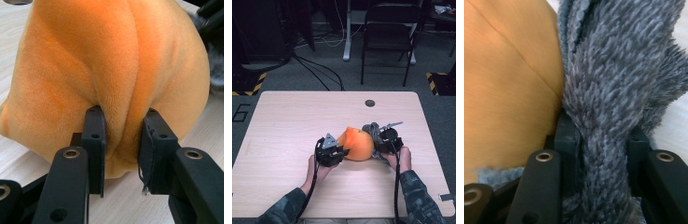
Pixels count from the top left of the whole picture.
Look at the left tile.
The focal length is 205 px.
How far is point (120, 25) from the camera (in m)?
0.093
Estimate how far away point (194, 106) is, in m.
0.118
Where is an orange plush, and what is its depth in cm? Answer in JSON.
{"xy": [110, 71], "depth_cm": 9.4}
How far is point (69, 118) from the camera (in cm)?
9.9
